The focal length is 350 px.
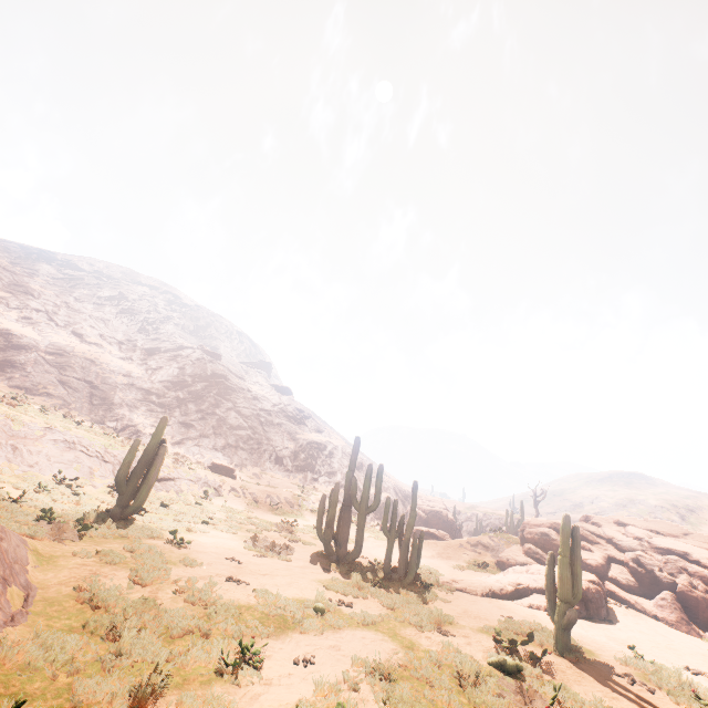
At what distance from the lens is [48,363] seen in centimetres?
4062

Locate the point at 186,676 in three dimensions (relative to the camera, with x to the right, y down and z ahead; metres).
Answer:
(-2.49, 4.79, 5.26)

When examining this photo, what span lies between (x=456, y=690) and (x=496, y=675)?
1.13 meters

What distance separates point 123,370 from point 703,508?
95.2 meters

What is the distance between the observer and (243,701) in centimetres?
495

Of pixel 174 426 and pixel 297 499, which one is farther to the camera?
pixel 174 426

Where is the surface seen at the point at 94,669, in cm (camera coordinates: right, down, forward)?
(-363, 442, 496)

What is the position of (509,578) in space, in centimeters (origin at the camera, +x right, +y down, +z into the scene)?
(707, 1019, 1611)

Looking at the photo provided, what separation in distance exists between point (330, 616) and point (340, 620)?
0.79 ft

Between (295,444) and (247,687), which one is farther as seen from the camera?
(295,444)

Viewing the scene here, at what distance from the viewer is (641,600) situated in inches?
670

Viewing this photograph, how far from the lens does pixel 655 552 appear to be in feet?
62.3

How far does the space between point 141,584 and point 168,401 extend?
4407 centimetres

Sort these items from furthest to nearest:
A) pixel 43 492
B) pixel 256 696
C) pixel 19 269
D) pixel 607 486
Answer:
1. pixel 607 486
2. pixel 19 269
3. pixel 43 492
4. pixel 256 696

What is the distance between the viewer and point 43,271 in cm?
6719

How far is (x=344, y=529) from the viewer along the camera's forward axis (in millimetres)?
16406

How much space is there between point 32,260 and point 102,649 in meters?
89.3

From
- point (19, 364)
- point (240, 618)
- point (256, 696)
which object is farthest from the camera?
point (19, 364)

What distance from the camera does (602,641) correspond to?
1158 cm

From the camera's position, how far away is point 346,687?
5.86 meters

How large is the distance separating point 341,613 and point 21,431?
59.0 ft

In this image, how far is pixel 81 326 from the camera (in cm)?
5631

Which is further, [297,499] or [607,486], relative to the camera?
[607,486]
